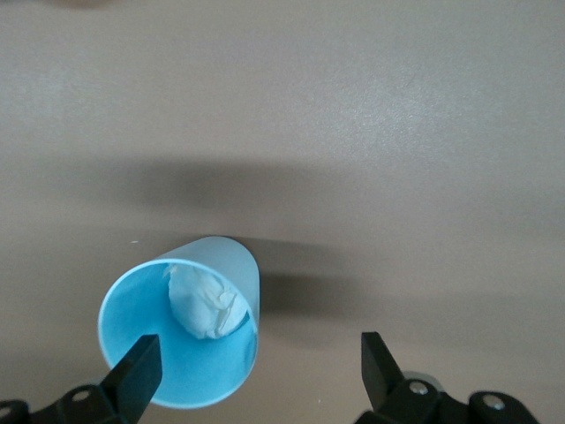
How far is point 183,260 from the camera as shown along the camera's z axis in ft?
0.529

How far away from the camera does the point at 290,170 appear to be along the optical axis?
224 mm

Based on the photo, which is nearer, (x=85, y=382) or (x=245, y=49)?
(x=245, y=49)

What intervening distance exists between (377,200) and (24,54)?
249mm

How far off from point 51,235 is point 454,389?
313mm

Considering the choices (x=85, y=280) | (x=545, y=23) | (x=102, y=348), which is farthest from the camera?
(x=85, y=280)

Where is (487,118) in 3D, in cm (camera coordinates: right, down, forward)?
(12.6, -5.9, 21.0)

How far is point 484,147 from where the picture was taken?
21.3cm

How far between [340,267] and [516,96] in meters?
0.152

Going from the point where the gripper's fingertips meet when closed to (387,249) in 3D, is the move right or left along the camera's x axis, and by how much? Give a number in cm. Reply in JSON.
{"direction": "right", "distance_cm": 8.0}

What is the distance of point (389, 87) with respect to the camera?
210mm

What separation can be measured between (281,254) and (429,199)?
0.105m

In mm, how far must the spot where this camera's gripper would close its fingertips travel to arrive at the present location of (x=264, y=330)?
87

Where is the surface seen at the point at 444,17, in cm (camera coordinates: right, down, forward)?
(9.5, -11.6, 20.1)

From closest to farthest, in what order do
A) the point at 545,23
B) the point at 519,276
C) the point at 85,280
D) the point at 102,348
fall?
the point at 102,348 → the point at 545,23 → the point at 519,276 → the point at 85,280

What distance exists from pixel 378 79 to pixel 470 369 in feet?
0.694

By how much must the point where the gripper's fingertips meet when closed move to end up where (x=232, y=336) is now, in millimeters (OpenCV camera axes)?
(-22, 17, 49)

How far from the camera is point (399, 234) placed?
22.7 centimetres

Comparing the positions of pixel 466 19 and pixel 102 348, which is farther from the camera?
pixel 466 19

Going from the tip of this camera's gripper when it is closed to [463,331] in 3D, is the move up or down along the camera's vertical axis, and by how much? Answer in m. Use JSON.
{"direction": "down", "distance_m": 0.023}

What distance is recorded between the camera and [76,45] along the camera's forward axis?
0.712ft

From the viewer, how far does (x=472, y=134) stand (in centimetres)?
21.2

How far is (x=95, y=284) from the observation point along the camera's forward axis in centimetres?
24.9

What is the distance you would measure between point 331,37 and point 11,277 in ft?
0.929

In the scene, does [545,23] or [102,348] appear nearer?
[102,348]

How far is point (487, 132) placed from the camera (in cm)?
21.1

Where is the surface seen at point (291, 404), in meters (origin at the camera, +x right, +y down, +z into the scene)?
(0.005, 0.145, 0.258)
